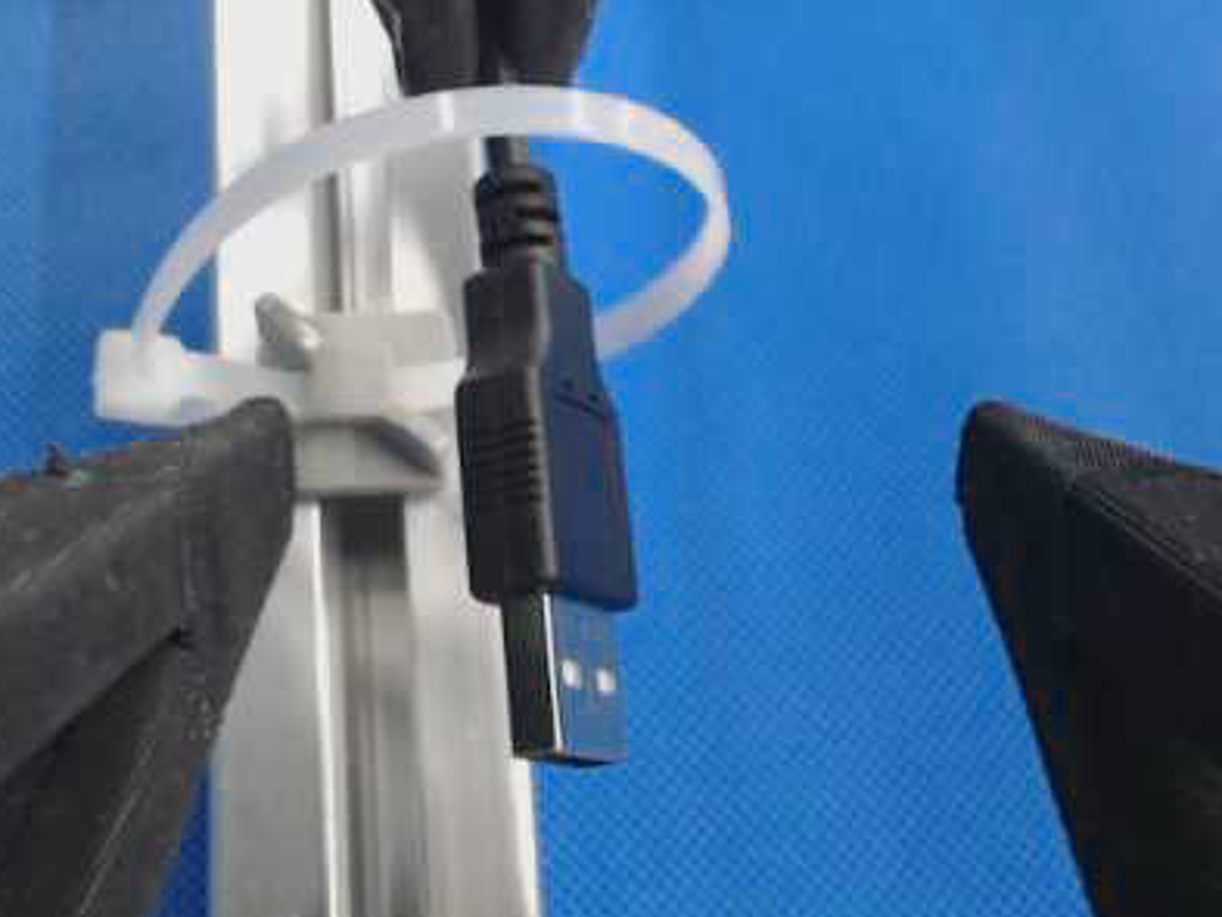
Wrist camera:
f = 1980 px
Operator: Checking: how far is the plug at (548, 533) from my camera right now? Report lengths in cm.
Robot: 14.6
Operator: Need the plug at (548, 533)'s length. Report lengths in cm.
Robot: 4.9
